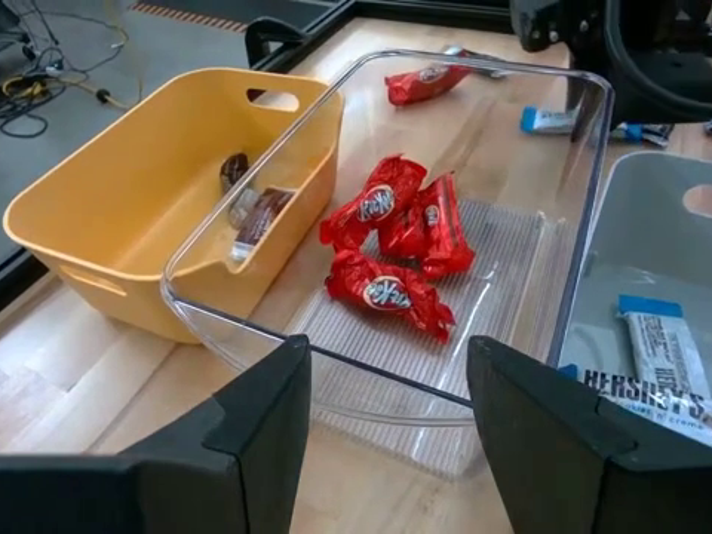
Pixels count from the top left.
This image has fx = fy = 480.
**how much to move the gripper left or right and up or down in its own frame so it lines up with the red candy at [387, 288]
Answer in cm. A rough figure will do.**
It's 1 cm right and 5 cm down in the gripper's frame.

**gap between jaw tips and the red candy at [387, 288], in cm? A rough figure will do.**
It's 17 cm.

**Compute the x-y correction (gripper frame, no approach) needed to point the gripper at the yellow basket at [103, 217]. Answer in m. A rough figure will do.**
Go 0.18 m left and 0.02 m down.

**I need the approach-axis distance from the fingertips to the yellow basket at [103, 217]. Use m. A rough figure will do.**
Roughly 0.23 m.

